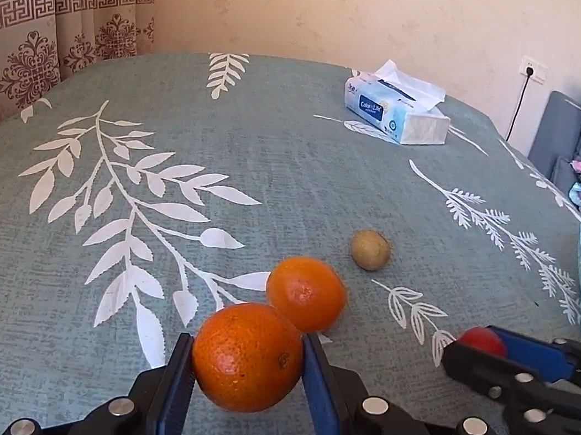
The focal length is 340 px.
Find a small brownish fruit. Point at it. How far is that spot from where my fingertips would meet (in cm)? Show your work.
Where the fingertips would meet: at (247, 343), depth ≈ 13.1 cm
Small brownish fruit: at (369, 250), depth ≈ 20.3 cm
Forward = object depth - fingertip depth = 20.3 - 13.1 = 7.2 cm
Right of the fingertips ≈ 7.6 cm
Down from the fingertips ≈ -3.8 cm
Total distance = √(forward² + right² + down²) = √(7.2² + 7.6² + (-3.8)²) = 11.1 cm
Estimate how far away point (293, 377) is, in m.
0.105
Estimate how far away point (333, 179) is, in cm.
28.8
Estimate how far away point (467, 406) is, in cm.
14.3
